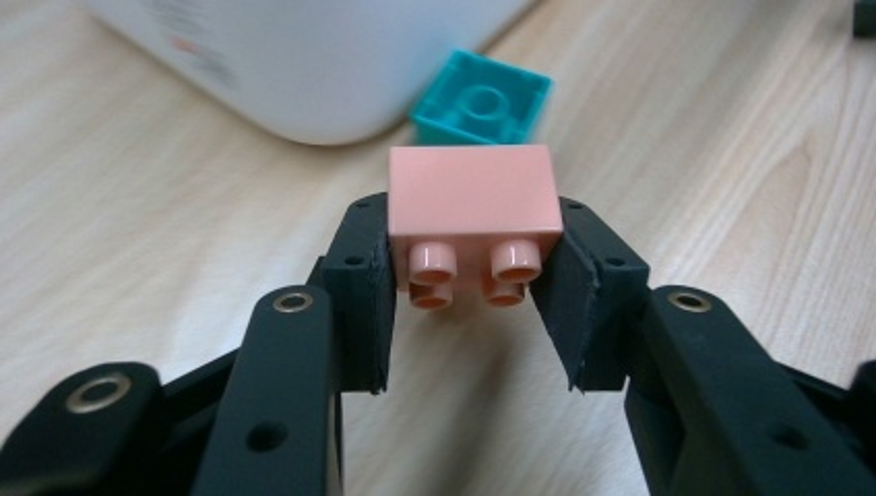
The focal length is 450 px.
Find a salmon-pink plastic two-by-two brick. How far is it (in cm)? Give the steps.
Location: (476, 222)
Edge pixels: (389, 228), (560, 225)
Size in the image = √((560 − 389)² + (228 − 225)²) = 171 px
True size ≈ 3.4 cm
Depth = focal length × true size ÷ size in the image = 450 × 3.4 ÷ 171 = 8.9 cm
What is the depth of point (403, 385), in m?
0.114
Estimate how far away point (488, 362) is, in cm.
11.7
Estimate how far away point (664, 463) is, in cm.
6.7
